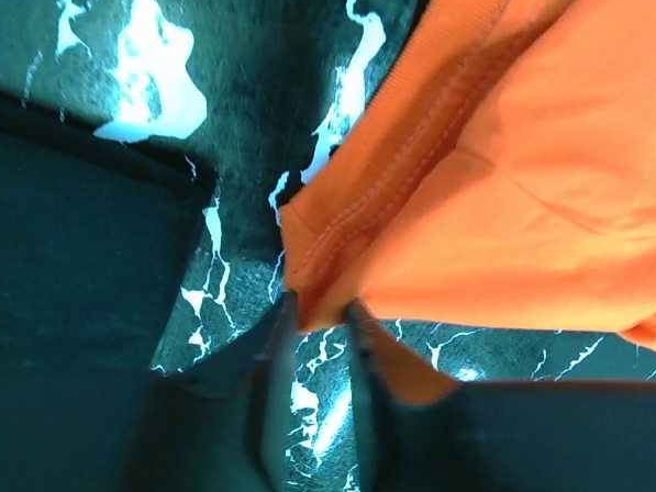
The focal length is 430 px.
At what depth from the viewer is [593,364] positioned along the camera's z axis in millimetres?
214

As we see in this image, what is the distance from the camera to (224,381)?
3.02 inches

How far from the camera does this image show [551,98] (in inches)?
5.03

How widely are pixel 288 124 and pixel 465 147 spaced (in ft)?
0.180

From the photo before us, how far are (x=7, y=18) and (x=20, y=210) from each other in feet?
0.161

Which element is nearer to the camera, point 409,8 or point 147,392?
point 147,392

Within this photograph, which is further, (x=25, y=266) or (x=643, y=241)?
(x=643, y=241)

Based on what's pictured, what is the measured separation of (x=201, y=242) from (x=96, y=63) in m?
0.061

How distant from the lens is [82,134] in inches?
4.69

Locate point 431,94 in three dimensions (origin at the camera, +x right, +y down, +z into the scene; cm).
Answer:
(3.1, -4.5, 12.9)

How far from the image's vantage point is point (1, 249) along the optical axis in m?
0.124

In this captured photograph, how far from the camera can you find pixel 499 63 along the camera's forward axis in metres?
0.125

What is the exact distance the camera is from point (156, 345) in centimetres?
15.8

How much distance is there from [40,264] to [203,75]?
0.246 ft

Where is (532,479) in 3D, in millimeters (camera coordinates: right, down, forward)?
(15, 17, 30)

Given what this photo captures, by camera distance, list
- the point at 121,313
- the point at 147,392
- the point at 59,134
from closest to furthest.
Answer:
1. the point at 147,392
2. the point at 59,134
3. the point at 121,313

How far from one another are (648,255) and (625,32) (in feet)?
0.273

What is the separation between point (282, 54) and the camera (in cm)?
12.0

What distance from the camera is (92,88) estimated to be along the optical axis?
11.7 cm

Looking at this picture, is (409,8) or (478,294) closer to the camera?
(409,8)

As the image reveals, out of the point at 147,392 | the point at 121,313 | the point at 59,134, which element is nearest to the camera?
the point at 147,392

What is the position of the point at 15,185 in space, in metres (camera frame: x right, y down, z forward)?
(-0.086, -0.017, 0.117)
